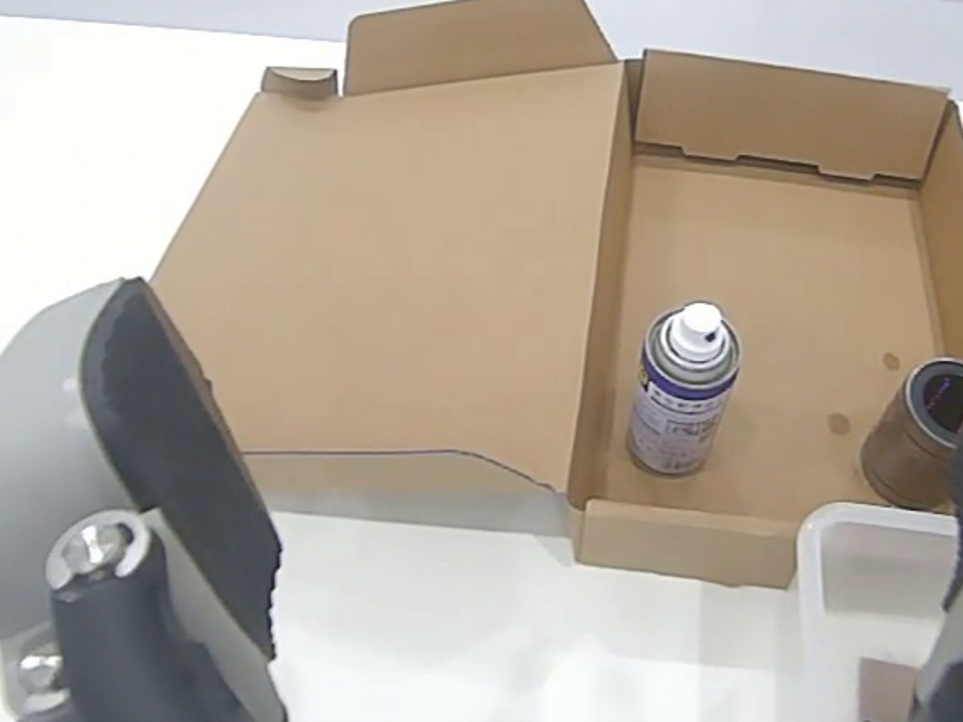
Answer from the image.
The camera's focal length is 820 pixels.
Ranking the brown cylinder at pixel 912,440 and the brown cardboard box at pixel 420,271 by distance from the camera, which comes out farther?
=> The brown cardboard box.
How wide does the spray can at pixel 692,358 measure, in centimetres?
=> 4 cm.
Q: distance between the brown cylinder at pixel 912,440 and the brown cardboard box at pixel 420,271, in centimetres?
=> 27 cm.
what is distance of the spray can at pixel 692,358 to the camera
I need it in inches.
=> 14 in.
